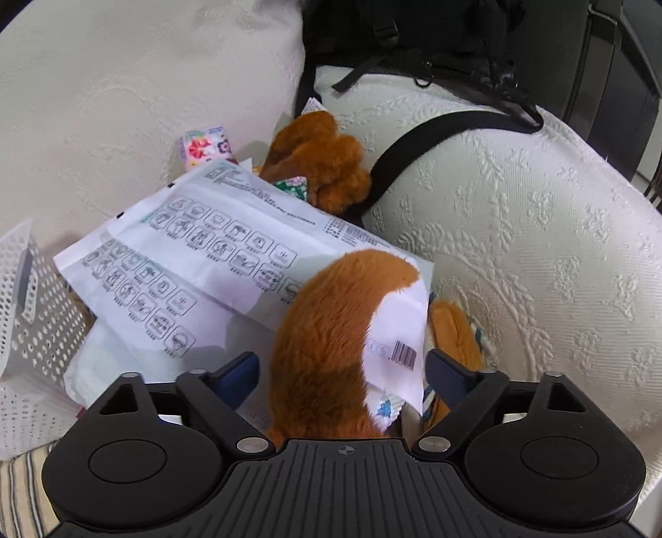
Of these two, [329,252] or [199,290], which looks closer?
[199,290]

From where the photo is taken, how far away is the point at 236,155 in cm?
37.2

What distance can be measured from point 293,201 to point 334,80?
0.859ft

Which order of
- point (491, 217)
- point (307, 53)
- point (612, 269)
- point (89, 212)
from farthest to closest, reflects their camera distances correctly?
1. point (307, 53)
2. point (89, 212)
3. point (491, 217)
4. point (612, 269)

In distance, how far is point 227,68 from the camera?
1.006 feet

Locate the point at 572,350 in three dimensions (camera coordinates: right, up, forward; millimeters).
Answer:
(162, -48, 175)

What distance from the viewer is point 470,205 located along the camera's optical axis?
0.24 m

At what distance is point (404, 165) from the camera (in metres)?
0.29

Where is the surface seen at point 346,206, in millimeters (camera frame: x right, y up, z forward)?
(1, 87, 342)

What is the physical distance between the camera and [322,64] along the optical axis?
0.41 meters

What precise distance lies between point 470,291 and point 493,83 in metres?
0.22

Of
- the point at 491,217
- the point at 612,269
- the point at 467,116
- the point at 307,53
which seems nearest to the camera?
the point at 612,269

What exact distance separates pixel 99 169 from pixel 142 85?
0.12m

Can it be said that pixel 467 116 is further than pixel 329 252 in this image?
Yes

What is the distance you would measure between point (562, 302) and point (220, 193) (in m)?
0.27

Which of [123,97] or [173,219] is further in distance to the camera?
[123,97]

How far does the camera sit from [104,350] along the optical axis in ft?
0.56

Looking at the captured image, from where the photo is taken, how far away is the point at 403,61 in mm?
315

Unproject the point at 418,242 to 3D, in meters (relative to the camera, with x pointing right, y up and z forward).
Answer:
(0.070, 0.040, 0.290)

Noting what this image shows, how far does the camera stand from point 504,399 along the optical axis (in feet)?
0.26

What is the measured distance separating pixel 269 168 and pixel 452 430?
0.30m

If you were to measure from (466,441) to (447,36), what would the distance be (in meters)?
0.43

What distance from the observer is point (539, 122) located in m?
0.24
